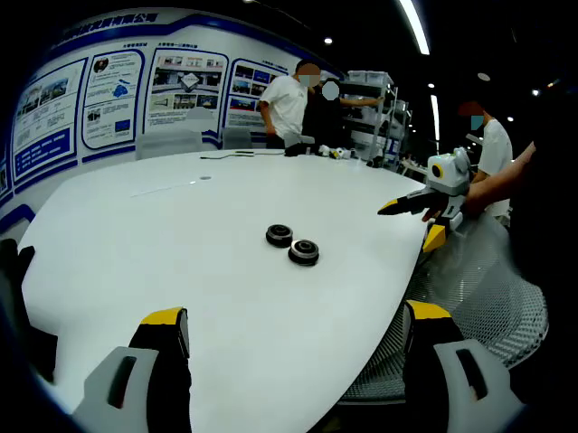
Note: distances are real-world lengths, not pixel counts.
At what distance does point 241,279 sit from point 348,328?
14.0cm

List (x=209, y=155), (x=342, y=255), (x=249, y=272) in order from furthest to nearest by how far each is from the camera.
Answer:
(x=209, y=155) → (x=342, y=255) → (x=249, y=272)

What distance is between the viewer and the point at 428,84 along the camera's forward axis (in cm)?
274.1

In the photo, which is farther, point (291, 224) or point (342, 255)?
point (291, 224)

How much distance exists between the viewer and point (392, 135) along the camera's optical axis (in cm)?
285.8

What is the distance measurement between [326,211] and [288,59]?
9.755 feet

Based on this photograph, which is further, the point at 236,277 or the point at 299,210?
the point at 299,210

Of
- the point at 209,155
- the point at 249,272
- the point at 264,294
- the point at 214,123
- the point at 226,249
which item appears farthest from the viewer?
the point at 214,123

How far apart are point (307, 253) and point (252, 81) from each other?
2663mm

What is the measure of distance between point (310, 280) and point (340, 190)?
460 millimetres

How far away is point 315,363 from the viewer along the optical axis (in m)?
0.137

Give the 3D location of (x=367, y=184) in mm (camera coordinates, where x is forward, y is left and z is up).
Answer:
(799, -351, 143)

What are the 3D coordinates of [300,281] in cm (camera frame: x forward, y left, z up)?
(23.8, -1.5, -8.4)

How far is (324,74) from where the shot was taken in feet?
7.757

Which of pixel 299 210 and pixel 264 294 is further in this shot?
pixel 299 210

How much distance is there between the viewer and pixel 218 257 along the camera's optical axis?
257 mm

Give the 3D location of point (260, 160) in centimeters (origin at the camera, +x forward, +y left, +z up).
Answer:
(93.2, 14.6, 28.3)

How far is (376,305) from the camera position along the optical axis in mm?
206

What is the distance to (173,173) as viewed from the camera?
59.2cm

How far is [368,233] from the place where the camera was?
0.382m

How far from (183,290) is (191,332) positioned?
0.193 ft

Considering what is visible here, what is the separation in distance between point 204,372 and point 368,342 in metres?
0.165

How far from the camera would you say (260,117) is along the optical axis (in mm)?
2484
